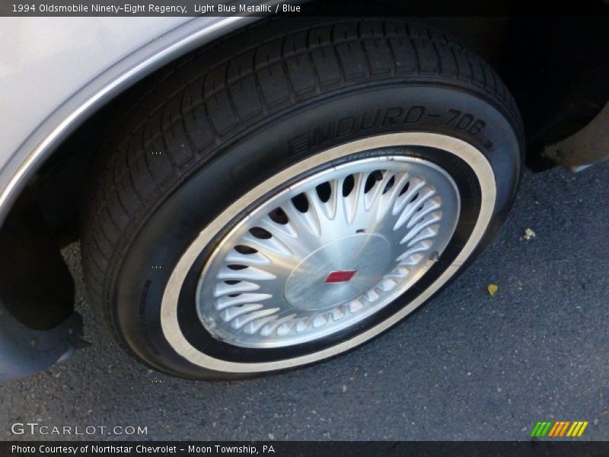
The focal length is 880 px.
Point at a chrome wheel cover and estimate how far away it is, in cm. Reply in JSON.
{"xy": [326, 250], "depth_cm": 122.0}
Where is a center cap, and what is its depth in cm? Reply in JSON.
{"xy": [341, 266], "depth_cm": 125.4}
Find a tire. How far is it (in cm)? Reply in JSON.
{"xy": [276, 153], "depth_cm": 105.1}
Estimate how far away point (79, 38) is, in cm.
91.9
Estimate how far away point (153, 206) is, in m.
1.058
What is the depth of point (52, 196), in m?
1.261
